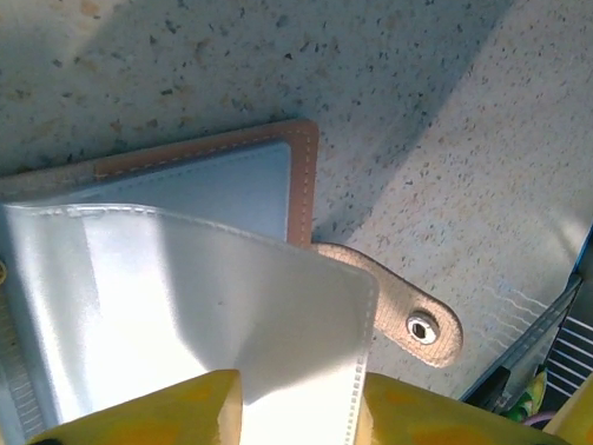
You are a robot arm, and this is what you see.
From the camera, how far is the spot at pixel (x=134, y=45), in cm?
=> 8.4 cm.
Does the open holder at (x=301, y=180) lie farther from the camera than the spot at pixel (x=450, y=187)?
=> No.
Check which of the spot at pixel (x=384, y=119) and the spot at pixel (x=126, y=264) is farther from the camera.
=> The spot at pixel (x=384, y=119).
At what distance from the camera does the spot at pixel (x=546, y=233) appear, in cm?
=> 36.2 cm.
